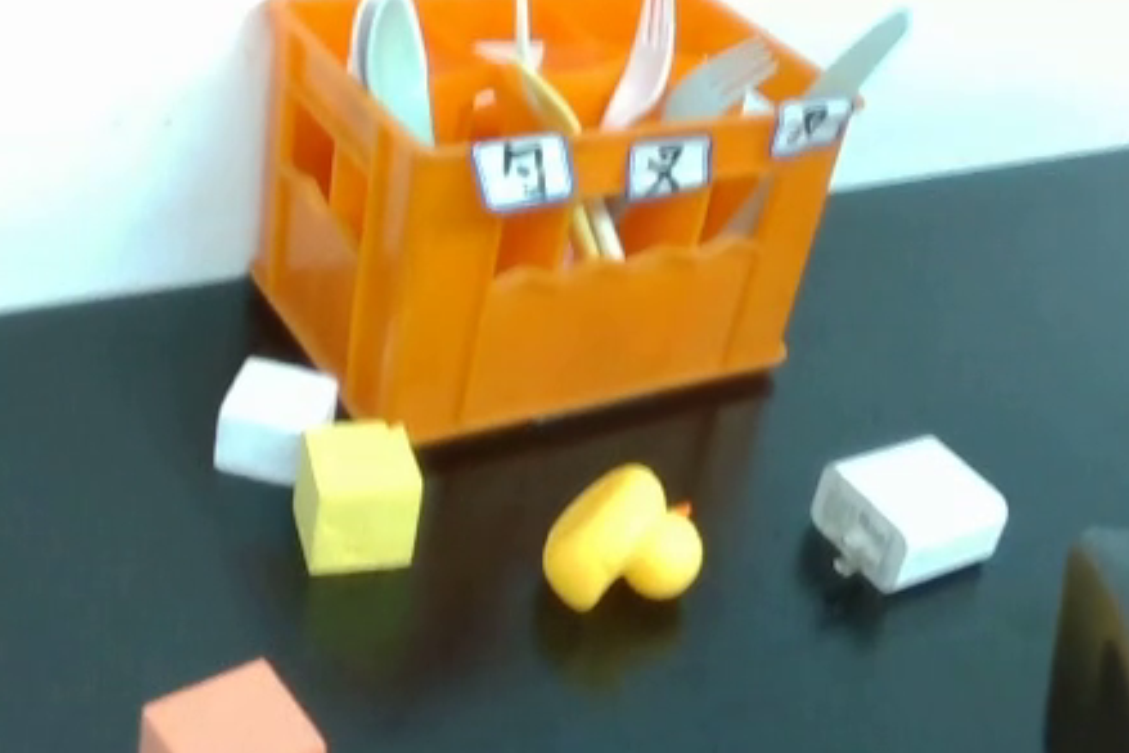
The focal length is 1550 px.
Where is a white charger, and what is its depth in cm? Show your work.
Position in the image: (906, 512)
Endpoints: (829, 539), (990, 483)
Size in the image = √((990 - 829)² + (539 - 483)²) = 170 px
Physical size ≈ 6.4 cm
Depth = focal length × physical size / size in the image = 1550 × 6.4 / 170 = 58.4 cm
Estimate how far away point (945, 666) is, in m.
0.54
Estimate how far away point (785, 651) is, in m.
0.53
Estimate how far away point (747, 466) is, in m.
0.62
